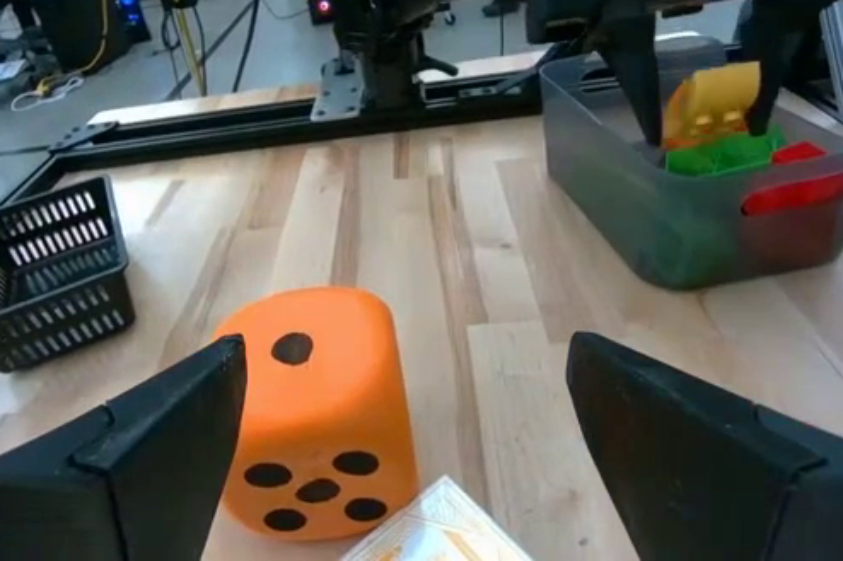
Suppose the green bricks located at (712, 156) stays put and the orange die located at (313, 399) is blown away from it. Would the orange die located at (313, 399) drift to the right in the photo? No.
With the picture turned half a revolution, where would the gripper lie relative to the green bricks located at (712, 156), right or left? Right.
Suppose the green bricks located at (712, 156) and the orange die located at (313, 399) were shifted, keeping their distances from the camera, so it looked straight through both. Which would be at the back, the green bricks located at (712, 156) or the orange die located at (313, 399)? The green bricks.
